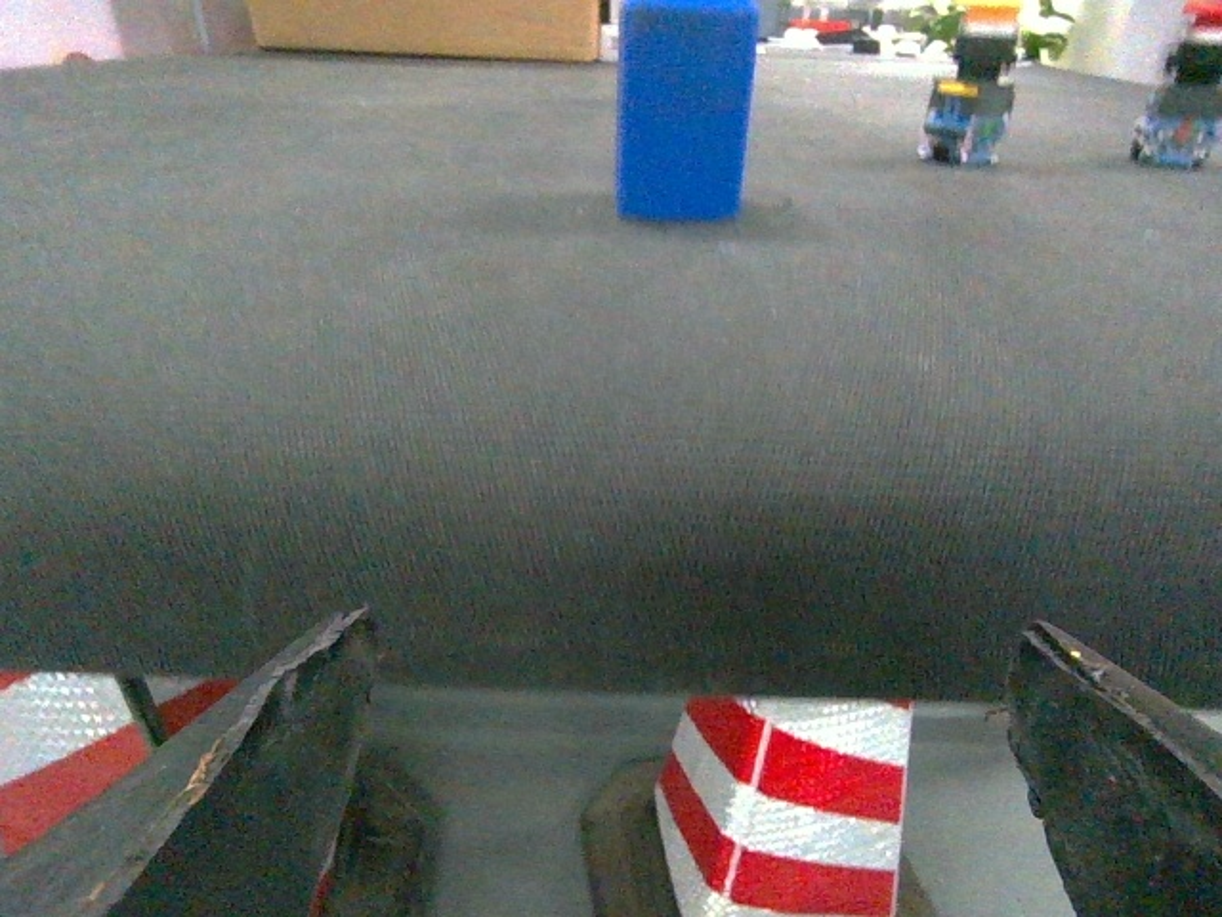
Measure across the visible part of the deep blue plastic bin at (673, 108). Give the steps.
Physical size ≈ 4.7 cm
Edges: (620, 107), (748, 111)
Size in pixels = √((748 - 620)² + (111 - 107)²) = 128 px
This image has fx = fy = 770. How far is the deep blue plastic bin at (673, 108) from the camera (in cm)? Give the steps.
Distance from the camera = focal length · physical size / size in pixels = 770 · 4.7 / 128 = 28.3 cm
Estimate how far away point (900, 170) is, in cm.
41.0
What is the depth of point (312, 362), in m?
0.197
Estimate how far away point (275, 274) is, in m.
0.245
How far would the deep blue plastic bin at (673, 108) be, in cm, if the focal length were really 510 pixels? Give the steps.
Distance from the camera = focal length · physical size / size in pixels = 510 · 4.7 / 128 = 18.7 cm
